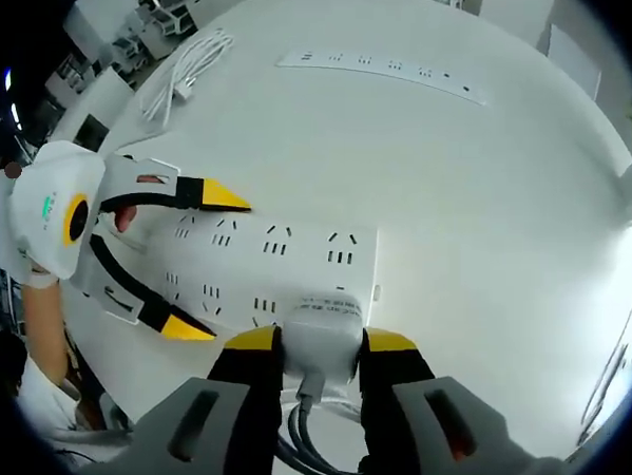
Question: need distance the point at (474,150) to the point at (321,149)
Report lengths in centimeters.
Answer: Looks like 16.3 centimeters.

Question: The point at (321,149) vs the point at (451,352): is the first one nearer the camera?
Answer: no

Question: Does the camera see the point at (254,305) from a shorter distance than the point at (317,134)?
Answer: yes

Question: How much is the distance from the point at (280,361) to the point at (451,352)? Report lengths in centimeters.
Answer: Roughly 14.2 centimeters in a straight line.

